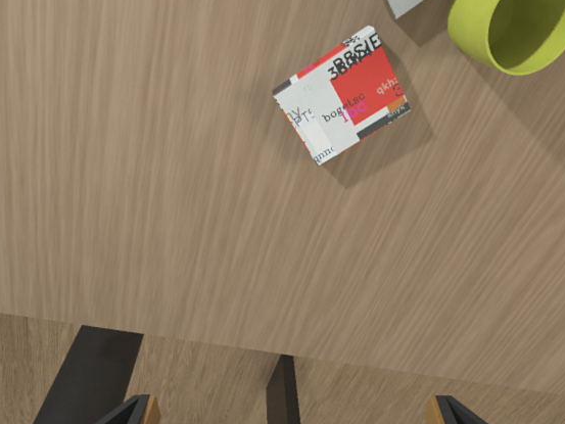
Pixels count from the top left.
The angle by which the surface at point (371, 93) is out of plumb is 90 deg.
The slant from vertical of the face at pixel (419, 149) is 90 deg.
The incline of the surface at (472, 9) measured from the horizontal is 88 deg.
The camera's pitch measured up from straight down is 29 deg.
